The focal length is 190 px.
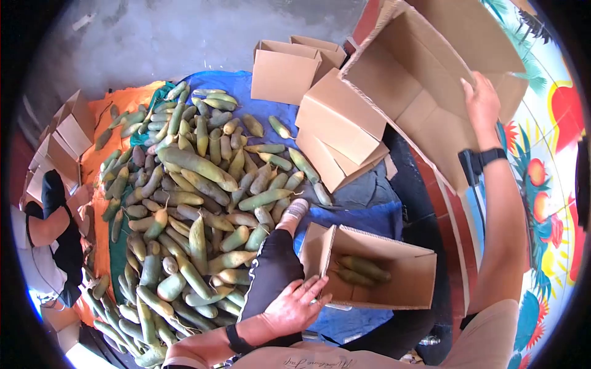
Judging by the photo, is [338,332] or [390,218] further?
[390,218]

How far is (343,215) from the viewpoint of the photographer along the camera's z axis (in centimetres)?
90.9

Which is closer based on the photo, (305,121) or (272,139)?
(305,121)

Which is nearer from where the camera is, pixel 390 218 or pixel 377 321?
pixel 377 321

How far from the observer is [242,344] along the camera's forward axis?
24.8cm

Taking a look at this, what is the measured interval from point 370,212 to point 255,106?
0.906 metres

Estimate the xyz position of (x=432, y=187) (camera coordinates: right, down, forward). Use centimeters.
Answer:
(57.4, 1.7, 67.9)

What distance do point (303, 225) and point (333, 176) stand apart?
0.265 metres

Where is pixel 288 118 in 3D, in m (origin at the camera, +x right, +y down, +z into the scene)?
(-0.069, -0.385, 1.067)

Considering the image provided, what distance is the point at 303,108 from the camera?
0.736 metres

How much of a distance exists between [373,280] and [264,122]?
968mm

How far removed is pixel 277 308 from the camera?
31.0 centimetres

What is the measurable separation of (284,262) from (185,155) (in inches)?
21.80

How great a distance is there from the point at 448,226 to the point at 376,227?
16.64 inches

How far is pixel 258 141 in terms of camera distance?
0.968m

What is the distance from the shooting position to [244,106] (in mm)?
1046

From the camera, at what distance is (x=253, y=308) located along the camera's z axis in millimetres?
326

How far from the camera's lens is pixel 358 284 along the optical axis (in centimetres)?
64.8

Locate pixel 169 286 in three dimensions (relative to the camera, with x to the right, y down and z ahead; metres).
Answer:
(-0.433, 0.340, 0.447)

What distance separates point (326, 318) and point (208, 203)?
0.715 meters

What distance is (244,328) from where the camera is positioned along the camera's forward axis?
277mm
